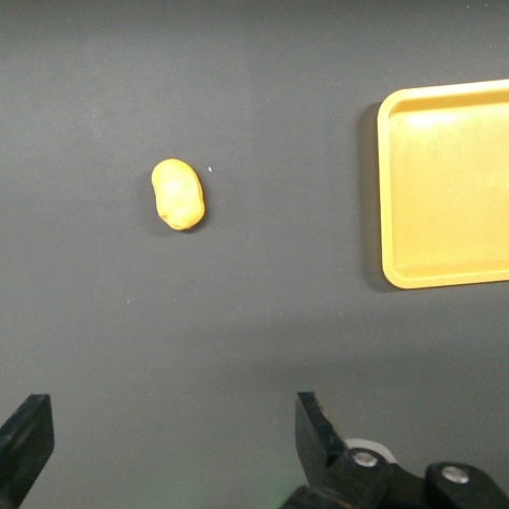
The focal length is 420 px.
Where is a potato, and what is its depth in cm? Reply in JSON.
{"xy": [174, 182], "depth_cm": 53.6}
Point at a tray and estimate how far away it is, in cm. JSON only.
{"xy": [460, 144], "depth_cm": 56.6}
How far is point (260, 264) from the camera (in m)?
0.595
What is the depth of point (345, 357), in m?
0.612
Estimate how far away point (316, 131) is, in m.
0.570
